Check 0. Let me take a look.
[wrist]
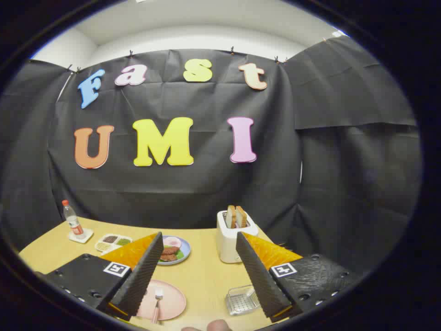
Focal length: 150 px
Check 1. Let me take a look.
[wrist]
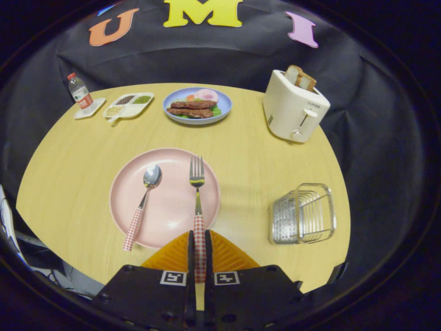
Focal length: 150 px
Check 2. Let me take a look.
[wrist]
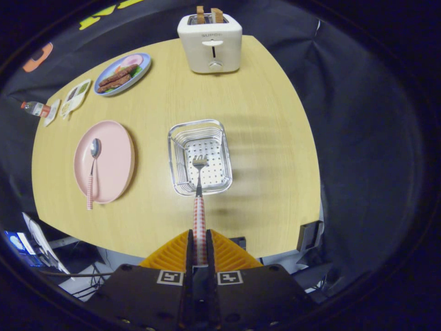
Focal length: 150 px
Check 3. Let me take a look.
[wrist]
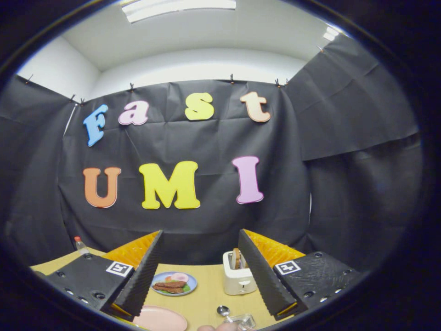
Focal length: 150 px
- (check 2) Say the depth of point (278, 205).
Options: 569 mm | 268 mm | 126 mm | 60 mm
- 268 mm
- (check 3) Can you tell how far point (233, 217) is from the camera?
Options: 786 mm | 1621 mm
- 786 mm
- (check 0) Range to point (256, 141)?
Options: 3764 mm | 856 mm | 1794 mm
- 856 mm
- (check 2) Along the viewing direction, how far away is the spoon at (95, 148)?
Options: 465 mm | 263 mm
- 263 mm
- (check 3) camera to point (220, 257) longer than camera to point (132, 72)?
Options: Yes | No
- No
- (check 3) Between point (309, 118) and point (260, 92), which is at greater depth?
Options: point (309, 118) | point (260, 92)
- point (260, 92)
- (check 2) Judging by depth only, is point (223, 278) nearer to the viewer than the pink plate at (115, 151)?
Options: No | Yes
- Yes
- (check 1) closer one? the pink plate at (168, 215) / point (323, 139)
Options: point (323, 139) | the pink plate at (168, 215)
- the pink plate at (168, 215)
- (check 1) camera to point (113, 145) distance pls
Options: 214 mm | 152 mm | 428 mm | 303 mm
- 303 mm
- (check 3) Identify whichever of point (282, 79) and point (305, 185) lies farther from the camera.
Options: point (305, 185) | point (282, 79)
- point (282, 79)
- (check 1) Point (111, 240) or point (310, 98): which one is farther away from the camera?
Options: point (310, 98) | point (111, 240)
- point (310, 98)
